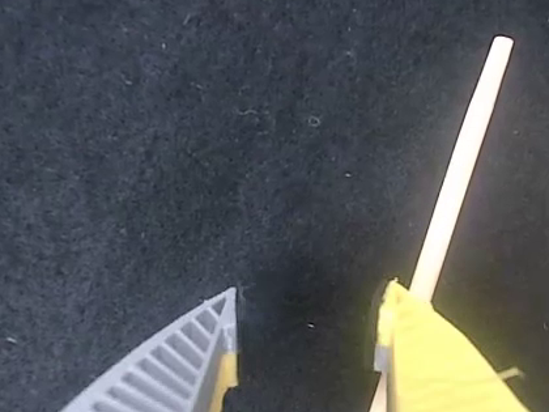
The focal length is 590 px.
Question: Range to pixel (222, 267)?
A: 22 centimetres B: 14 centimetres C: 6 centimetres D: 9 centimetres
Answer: B

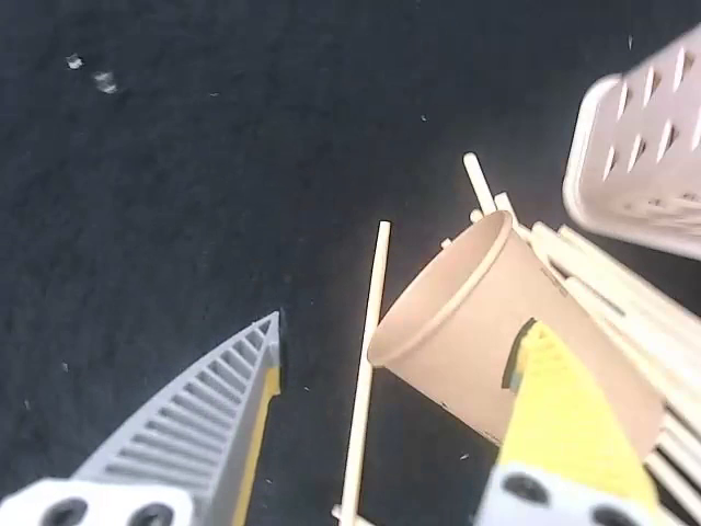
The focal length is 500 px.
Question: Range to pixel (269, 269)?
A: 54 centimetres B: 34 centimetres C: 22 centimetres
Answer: C

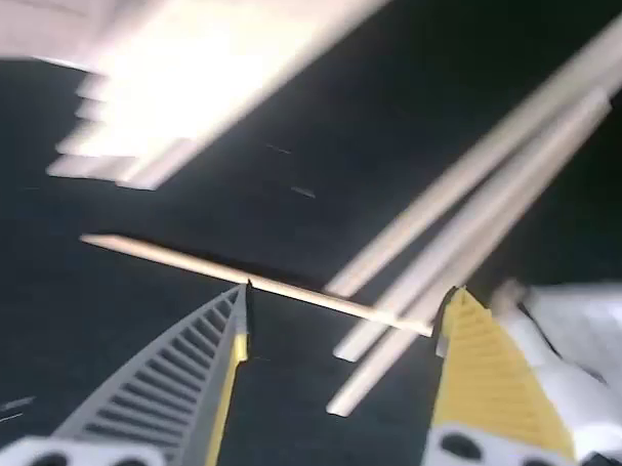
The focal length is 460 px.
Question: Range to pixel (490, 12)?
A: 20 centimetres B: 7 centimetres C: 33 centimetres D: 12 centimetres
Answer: A

